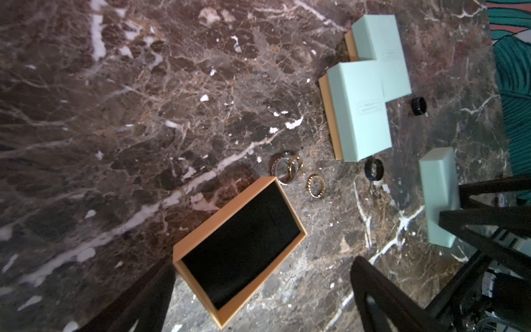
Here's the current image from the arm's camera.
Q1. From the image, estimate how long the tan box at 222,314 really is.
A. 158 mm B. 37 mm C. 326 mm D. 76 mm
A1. D

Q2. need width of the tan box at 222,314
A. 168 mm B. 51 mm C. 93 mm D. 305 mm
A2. B

